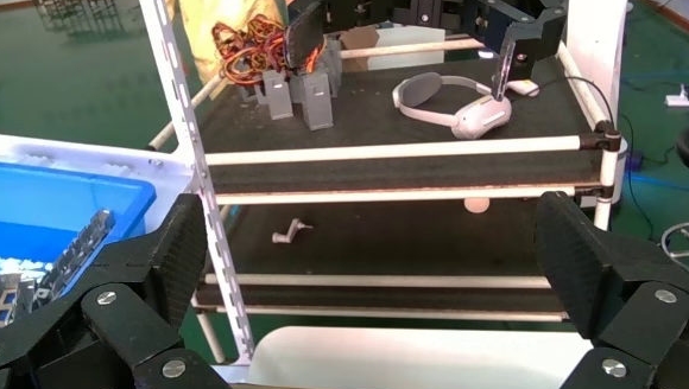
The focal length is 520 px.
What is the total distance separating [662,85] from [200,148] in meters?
3.186

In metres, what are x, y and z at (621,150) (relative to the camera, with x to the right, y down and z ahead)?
(0.557, -0.090, 1.038)

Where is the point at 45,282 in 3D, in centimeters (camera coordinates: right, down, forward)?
(-26.6, 7.9, 45.5)

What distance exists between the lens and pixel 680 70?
321.0 cm

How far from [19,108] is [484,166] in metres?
3.461

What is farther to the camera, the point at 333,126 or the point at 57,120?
the point at 57,120

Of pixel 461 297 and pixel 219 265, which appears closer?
pixel 219 265

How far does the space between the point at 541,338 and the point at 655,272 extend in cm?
70.3

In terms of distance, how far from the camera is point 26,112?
3.402m

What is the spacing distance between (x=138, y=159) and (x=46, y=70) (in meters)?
3.987

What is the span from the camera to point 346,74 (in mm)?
1729

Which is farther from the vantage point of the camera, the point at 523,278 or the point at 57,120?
the point at 57,120

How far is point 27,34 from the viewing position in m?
4.598

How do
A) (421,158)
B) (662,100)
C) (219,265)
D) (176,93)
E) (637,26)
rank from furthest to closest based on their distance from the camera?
1. (637,26)
2. (662,100)
3. (421,158)
4. (219,265)
5. (176,93)

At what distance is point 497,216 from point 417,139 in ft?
1.632

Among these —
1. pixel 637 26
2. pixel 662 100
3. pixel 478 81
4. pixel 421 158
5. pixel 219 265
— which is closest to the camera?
pixel 219 265

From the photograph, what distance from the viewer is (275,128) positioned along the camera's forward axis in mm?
1425

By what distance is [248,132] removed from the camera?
1422 millimetres

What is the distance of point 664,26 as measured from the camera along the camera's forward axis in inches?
155.26

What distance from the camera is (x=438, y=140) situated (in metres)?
1.251

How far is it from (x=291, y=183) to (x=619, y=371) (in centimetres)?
112.2

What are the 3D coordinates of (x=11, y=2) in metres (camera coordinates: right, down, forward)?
(-3.277, -1.887, 4.955)

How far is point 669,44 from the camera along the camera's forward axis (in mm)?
3618
